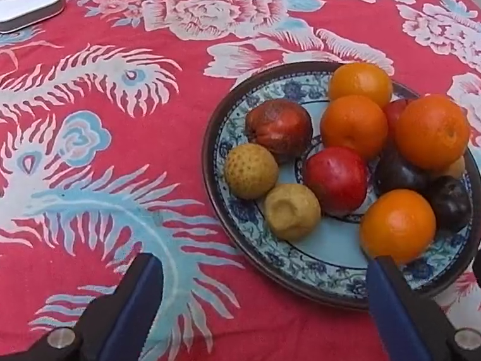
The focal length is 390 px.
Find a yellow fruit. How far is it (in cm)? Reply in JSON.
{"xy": [251, 169], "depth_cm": 16.2}
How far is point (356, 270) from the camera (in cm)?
16.2
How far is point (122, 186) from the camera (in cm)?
17.8
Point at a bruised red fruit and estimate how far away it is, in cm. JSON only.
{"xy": [279, 126], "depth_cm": 17.4}
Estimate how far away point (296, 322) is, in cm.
14.8
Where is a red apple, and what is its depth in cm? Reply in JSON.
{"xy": [335, 175], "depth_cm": 16.2}
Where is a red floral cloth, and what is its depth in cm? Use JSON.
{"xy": [41, 155], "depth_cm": 18.2}
